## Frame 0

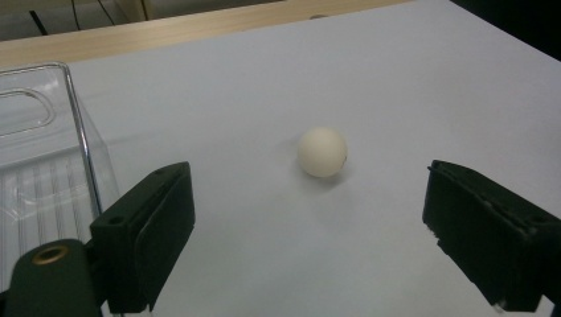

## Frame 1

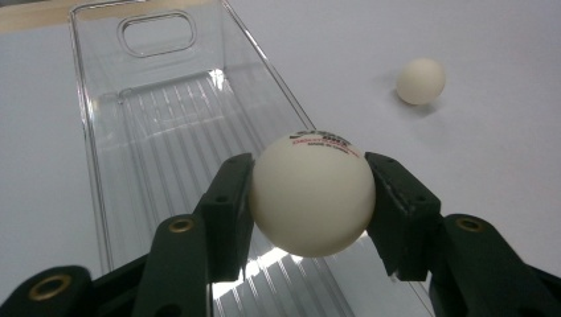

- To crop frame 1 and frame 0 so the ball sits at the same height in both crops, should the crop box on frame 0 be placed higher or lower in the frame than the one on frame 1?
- Lower
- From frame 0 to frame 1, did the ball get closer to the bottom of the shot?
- No
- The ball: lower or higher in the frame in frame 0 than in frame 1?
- Lower
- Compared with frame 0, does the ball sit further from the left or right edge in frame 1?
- Left
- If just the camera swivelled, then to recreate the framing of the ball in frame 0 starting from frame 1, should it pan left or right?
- Right
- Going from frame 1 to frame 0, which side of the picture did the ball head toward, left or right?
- Left
